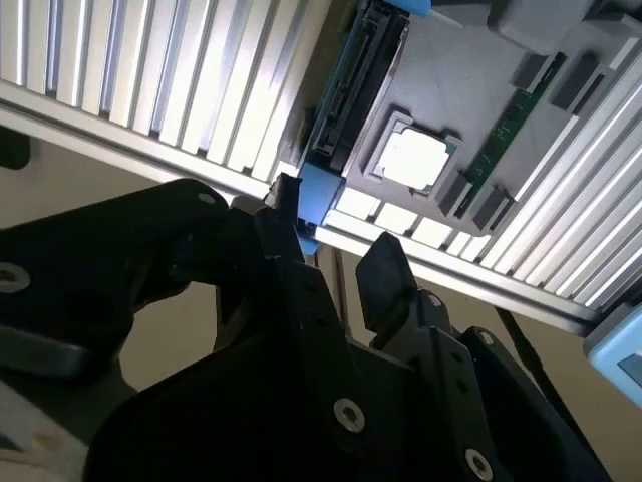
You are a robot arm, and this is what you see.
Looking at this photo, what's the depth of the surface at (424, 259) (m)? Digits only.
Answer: 0.410
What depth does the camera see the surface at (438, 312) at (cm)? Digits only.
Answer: 11.6
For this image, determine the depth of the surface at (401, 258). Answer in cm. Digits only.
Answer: 13.7
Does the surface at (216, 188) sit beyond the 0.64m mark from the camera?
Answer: no
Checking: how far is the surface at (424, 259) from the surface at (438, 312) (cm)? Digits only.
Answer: 30.4
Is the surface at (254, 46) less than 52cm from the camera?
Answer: yes
